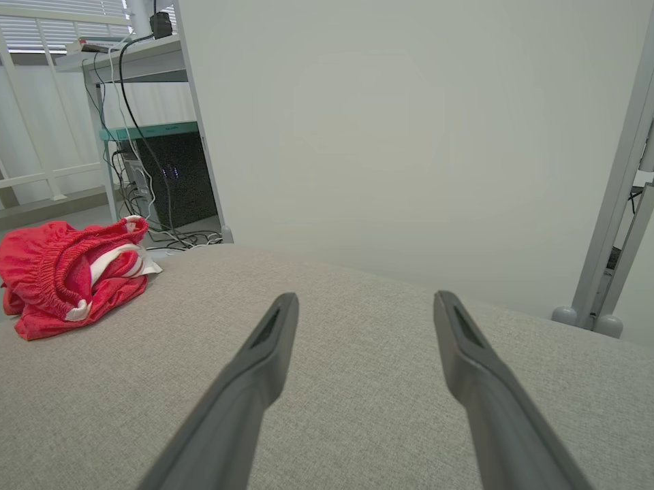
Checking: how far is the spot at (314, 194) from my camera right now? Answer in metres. Roughly 0.852 m from the viewpoint.
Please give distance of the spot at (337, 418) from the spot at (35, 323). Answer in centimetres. About 34.9 cm apart.
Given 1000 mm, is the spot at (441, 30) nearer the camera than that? yes
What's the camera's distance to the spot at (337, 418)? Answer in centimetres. It's about 23.7 cm away.
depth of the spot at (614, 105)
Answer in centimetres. The camera is 44.7 cm from the spot at (614, 105).
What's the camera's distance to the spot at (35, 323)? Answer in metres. 0.375 m or so.
